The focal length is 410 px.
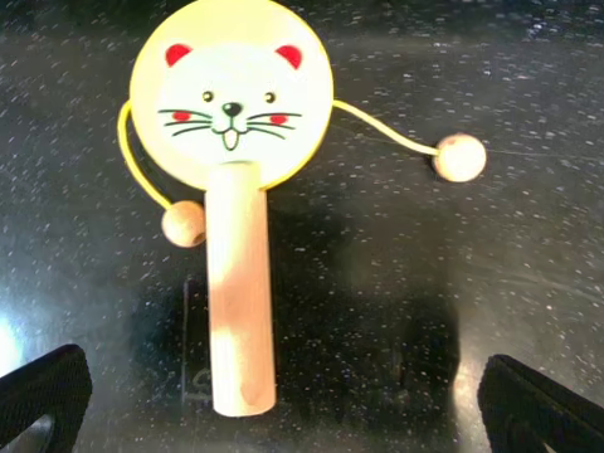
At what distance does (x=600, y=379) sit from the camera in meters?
0.114

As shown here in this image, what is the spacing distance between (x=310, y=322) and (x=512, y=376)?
0.050 metres

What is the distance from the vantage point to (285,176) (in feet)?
0.342

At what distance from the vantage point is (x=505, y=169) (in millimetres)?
111

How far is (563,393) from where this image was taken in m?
0.075

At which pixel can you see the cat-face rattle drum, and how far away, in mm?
[230, 113], 103 mm

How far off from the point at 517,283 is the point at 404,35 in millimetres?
73

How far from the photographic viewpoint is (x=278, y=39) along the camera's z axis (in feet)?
0.337

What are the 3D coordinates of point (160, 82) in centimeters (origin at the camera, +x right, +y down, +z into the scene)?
(-3.6, -3.7, 10.3)

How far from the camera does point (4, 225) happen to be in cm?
11.1

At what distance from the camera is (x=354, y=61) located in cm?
11.0

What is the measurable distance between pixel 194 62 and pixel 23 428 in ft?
0.287

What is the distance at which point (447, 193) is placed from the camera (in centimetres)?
11.1

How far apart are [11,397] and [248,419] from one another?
0.062m

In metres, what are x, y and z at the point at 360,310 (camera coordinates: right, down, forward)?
(0.016, 0.023, 0.113)
